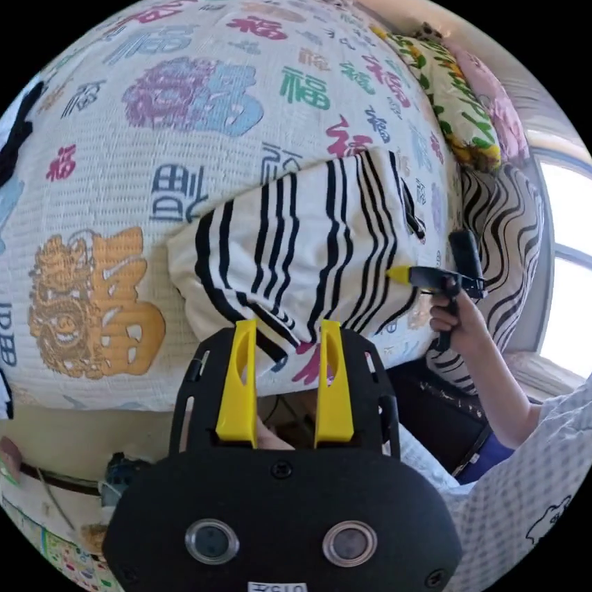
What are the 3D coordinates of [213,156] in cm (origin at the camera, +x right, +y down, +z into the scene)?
(-9.1, -16.1, 17.9)

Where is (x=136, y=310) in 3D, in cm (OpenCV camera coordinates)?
(-16.8, 1.1, 16.5)

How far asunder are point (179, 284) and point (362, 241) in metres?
0.25

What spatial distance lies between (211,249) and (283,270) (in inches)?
3.47

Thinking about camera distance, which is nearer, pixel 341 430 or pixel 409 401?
pixel 341 430

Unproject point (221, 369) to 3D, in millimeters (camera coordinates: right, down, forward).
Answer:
(-34, 33, 81)

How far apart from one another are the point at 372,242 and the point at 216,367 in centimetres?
28.7

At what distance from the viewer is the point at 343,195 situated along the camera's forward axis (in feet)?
0.86

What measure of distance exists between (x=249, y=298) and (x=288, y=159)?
7.38 inches

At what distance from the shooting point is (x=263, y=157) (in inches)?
8.19

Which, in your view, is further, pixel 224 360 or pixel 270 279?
pixel 270 279

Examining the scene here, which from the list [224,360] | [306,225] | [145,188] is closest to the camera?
[224,360]

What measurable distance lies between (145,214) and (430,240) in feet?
2.04

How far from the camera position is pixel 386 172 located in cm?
28.3

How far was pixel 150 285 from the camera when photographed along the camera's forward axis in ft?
0.56

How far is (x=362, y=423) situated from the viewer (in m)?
0.06

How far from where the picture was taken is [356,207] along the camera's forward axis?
0.28 meters

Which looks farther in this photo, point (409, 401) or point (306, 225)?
point (409, 401)

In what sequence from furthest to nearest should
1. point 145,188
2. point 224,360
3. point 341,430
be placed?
point 145,188 → point 224,360 → point 341,430

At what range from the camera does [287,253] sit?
0.759ft

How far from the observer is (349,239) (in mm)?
274

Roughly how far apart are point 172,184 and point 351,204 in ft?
0.78

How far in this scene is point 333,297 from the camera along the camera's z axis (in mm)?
279
